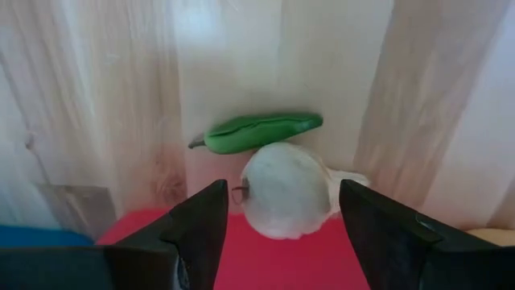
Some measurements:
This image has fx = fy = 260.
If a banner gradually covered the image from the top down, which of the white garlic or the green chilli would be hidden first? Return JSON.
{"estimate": "the green chilli"}

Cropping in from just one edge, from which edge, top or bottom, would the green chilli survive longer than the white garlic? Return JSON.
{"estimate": "bottom"}

